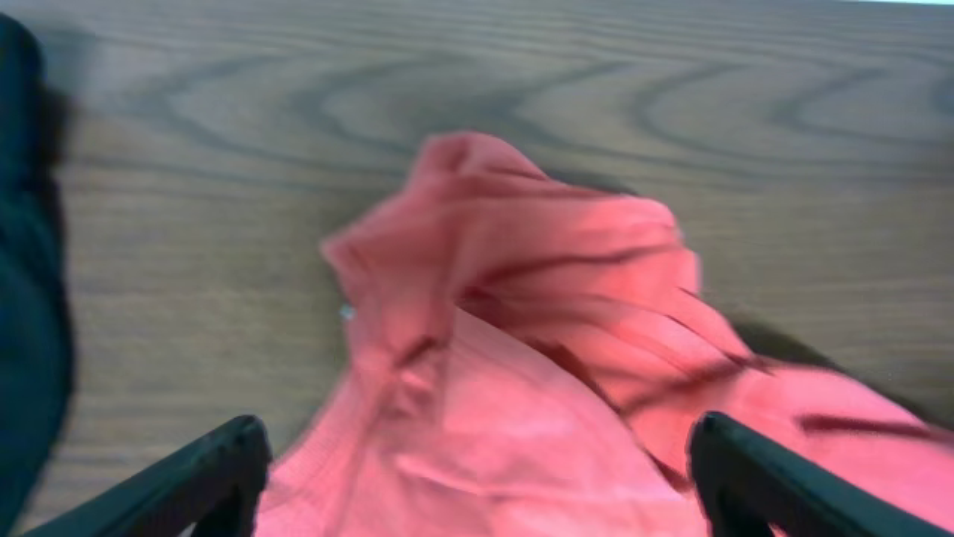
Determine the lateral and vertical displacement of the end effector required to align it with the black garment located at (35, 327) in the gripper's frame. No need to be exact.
left: 8 inches / down: 2 inches
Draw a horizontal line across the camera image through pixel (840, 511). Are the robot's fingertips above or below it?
above
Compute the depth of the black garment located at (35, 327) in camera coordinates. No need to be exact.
9 inches
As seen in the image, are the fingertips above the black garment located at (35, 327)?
no
